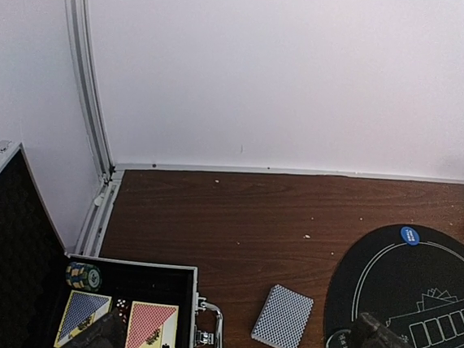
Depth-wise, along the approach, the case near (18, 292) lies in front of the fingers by 10.4 centimeters.
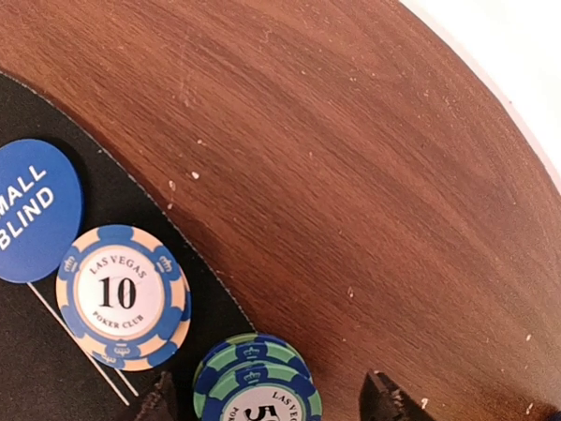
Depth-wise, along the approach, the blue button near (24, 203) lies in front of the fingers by 1.6 centimeters.
